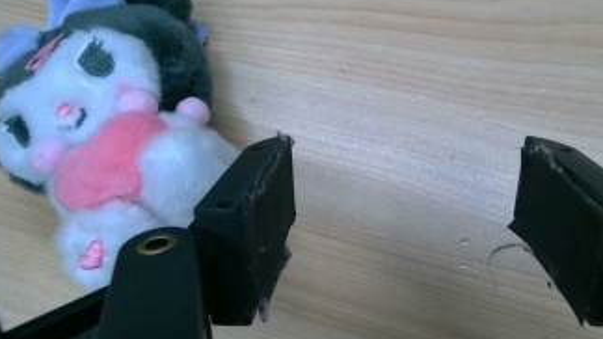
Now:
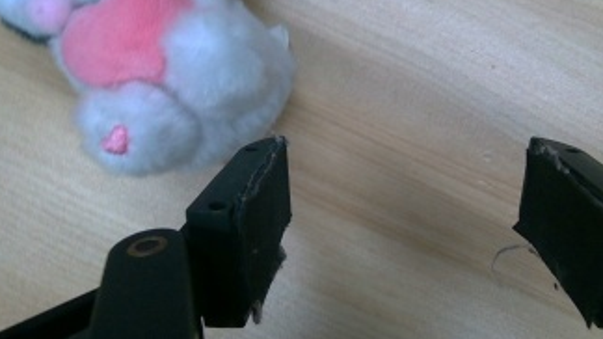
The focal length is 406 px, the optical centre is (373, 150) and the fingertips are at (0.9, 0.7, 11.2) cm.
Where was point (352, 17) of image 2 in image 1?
[319, 137]
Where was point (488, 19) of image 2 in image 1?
[439, 119]
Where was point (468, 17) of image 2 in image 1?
[421, 121]
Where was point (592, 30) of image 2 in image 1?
[535, 113]
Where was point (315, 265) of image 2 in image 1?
out of view
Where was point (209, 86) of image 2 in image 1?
[176, 189]
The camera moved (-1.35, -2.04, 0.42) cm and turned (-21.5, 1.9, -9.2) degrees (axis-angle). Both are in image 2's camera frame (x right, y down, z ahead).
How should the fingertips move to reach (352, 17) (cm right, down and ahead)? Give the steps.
Match in image 1: (319, 137)
Lens distortion: small
Without the rotation = (319, 137) rotated by (21.5, -1.9, 9.2) degrees = (316, -36)
Disparity in y = -36 − 17 = -53 px
Pixels from centre = -36 − 150 = -186 px
Depth = (focal length × move down − pixels from centre × move ahead) ÷ disparity = (406 × (-2.04) − (-186) × 0.42) ÷ (-53) = (-828.24 − (-78.12)) ÷ (-53) = -750.12 ÷ (-53) = 14.2 cm
Right of the camera = (x − centre x) × depth ÷ focal length = (352 − 373) × 14.2 ÷ 406 = -0.7 cm
Down from the camera = (y − centre y) × depth ÷ focal length = (17 − 150) × 14.2 ÷ 406 = -4.7 cm
Offset = (right, down, depth) − fingertips = (-0.7, -4.7, 14.2) − (0.9, 0.7, 11.2) = (-1.6, -5.4, 3.0) cm
Between the fingers? no
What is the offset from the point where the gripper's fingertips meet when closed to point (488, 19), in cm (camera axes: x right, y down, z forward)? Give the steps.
Match in image 1: (439, 119)
Lens distortion: small
Without the rotation = (439, 119) rotated by (21.5, -1.9, 9.2) degrees = (449, -34)
Disparity in y = -34 − 19 = -53 px
Pixels from centre = -34 − 150 = -184 px
Depth = (focal length × move down − pixels from centre × move ahead) ÷ disparity = (406 × (-2.04) − (-184) × 0.42) ÷ (-53) = (-828.24 − (-77.28)) ÷ (-53) = -750.96 ÷ (-53) = 14.2 cm
Right of the camera = (x − centre x) × depth ÷ focal length = (488 − 373) × 14.2 ÷ 406 = 4.0 cm
Down from the camera = (y − centre y) × depth ÷ focal length = (19 − 150) × 14.2 ÷ 406 = -4.6 cm
Offset = (right, down, depth) − fingertips = (4.0, -4.6, 14.2) − (0.9, 0.7, 11.2) = (3.1, -5.3, 3.0) cm
Between the fingers? no
